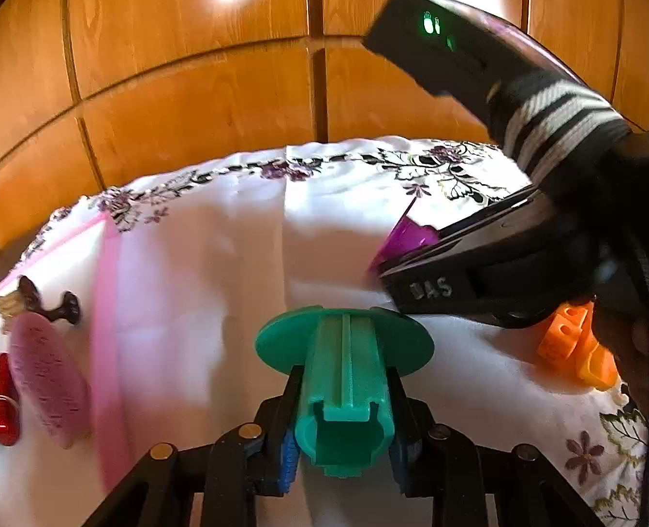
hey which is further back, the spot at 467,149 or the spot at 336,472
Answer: The spot at 467,149 is more distant.
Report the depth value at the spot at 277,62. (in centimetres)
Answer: Approximately 35.3 cm.
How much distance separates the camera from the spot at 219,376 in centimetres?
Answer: That's 13.2 cm.
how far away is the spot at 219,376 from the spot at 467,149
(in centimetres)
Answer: Close to 42.4 cm.
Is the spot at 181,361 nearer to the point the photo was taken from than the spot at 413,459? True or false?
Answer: false
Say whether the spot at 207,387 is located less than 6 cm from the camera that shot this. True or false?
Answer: false
